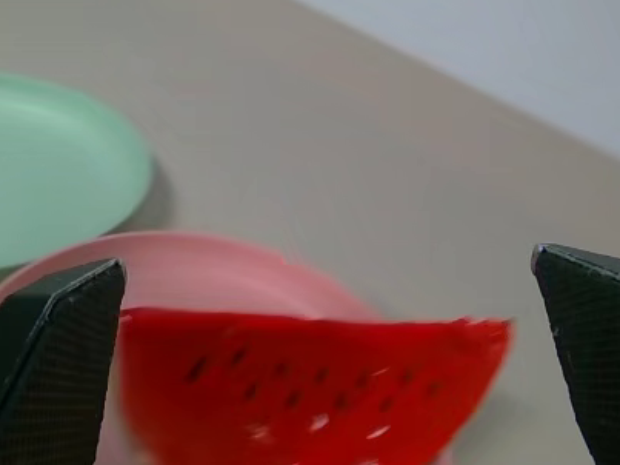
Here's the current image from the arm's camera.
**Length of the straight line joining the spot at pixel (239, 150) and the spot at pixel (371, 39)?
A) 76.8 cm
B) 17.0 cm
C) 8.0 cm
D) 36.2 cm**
D)

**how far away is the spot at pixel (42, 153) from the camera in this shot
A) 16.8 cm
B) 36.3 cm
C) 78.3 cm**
B)

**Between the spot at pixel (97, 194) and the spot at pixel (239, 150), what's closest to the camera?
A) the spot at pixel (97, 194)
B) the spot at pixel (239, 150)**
A)

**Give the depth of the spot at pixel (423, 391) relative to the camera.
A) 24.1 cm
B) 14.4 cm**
A)

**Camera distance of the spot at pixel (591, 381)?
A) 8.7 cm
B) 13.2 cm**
A)

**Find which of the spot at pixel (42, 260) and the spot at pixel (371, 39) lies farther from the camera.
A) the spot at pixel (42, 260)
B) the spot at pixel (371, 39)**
B)

